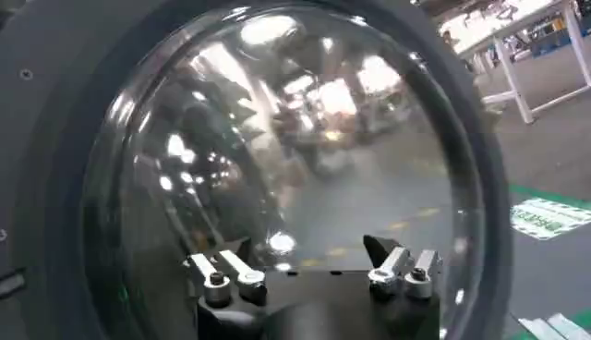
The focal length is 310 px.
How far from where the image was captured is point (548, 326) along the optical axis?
0.68 m

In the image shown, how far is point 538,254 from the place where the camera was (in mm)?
915

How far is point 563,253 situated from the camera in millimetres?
873

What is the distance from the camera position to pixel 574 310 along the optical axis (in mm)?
682

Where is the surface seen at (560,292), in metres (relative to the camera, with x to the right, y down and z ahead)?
(0.654, 0.293, 0.749)

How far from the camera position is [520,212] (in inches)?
46.95

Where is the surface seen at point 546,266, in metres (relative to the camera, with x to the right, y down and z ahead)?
(0.708, 0.262, 0.857)

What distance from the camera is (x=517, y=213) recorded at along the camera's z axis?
1.20 metres

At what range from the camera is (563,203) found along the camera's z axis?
110.9 cm

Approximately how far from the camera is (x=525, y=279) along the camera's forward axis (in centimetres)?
84.5

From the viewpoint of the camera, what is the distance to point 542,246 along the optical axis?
37.28 inches
